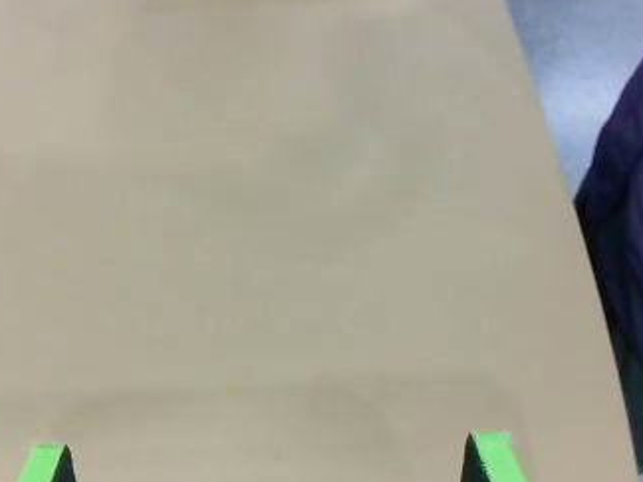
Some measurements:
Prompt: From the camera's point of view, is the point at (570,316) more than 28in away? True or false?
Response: False

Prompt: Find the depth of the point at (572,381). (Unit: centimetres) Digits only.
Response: 51.4

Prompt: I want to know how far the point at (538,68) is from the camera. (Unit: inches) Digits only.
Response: 74.7

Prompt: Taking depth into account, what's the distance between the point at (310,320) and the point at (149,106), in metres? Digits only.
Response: 0.242

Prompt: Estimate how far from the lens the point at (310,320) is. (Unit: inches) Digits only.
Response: 20.7

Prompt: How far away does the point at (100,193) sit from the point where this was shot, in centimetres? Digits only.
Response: 56.8

